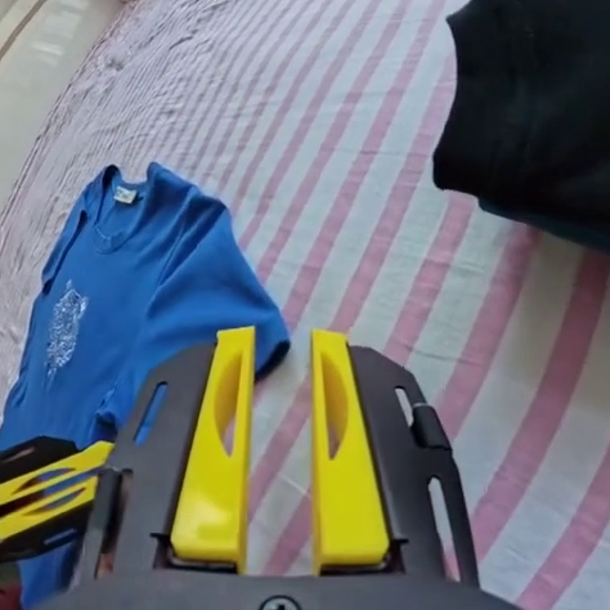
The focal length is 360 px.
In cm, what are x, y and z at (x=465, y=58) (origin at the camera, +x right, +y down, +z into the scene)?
(7.2, -10.9, 13.1)

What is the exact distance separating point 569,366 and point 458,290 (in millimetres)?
69

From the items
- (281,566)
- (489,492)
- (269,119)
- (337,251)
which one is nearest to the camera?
(489,492)

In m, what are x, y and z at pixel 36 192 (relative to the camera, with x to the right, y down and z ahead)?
(-1.048, -0.469, 1.147)

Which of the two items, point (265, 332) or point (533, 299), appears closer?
point (533, 299)

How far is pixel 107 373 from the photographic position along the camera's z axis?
366mm

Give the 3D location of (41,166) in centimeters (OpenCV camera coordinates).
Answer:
(-115.6, -64.4, 128.2)

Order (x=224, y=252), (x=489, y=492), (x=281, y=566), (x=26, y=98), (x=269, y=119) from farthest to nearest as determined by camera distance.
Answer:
(x=26, y=98), (x=269, y=119), (x=224, y=252), (x=281, y=566), (x=489, y=492)

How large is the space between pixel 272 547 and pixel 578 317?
8.30 inches

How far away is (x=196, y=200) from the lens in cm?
33.7

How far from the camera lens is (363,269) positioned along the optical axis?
22.1 cm

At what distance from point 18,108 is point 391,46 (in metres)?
2.124

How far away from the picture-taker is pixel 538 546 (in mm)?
117

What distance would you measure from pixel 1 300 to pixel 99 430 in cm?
117.3

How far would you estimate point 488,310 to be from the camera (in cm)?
17.1

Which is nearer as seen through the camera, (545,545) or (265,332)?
(545,545)

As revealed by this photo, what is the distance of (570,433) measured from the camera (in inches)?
5.06

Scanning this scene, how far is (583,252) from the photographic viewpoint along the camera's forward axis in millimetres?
150

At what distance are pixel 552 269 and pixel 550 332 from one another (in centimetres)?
3.2

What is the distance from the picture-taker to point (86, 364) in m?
0.404

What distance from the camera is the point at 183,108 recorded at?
1.576 ft

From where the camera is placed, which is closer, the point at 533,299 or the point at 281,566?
the point at 533,299

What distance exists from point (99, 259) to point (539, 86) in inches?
21.32
